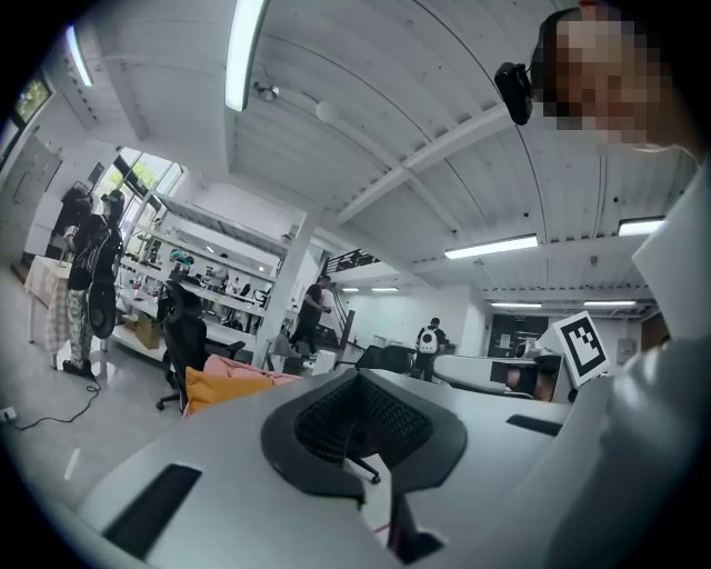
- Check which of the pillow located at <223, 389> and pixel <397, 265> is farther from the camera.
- Pixel <397, 265>
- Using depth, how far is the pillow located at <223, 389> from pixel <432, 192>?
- 2.42 metres
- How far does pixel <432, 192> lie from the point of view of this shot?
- 1.76 metres
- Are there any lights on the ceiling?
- Yes, several long white lights are on the ceiling.
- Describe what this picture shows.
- A wide fisheye view of a bright workshop-like room with several people, metal shelves, an office chair and a pale table, with a person whose face is blurred close by at the upper right.
